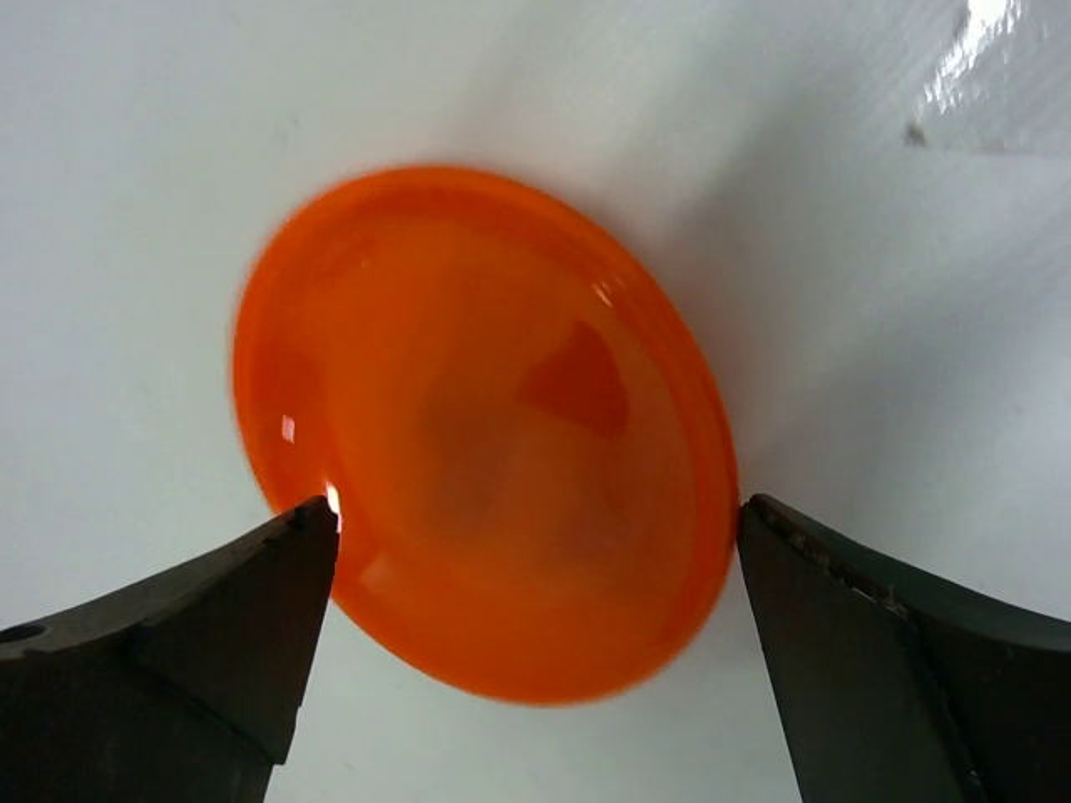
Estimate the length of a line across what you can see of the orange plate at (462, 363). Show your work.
Actual span ≈ 15.6 cm
Edges: (328, 191), (649, 673)
Span in pixels = √((649 − 328)² + (673 − 191)²) = 579 px
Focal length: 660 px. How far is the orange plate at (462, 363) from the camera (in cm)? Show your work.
Distance from the camera = focal length × actual span / span in pixels = 660 × 15.6 / 579 = 17.8 cm
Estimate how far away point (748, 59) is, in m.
0.138
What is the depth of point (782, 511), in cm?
12.8
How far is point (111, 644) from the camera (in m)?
0.071
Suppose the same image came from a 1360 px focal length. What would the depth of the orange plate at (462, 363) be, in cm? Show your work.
Distance from the camera = focal length × actual span / span in pixels = 1360 × 15.6 / 579 = 36.6 cm
